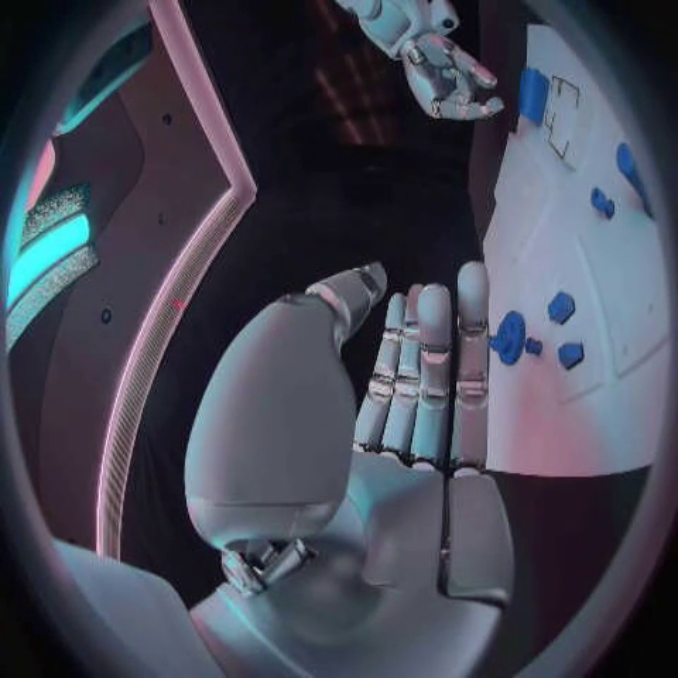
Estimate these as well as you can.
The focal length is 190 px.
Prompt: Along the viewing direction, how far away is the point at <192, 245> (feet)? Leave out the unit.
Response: 3.8

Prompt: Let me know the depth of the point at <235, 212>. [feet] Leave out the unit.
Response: 4.7

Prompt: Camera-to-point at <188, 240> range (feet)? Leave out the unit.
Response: 3.7

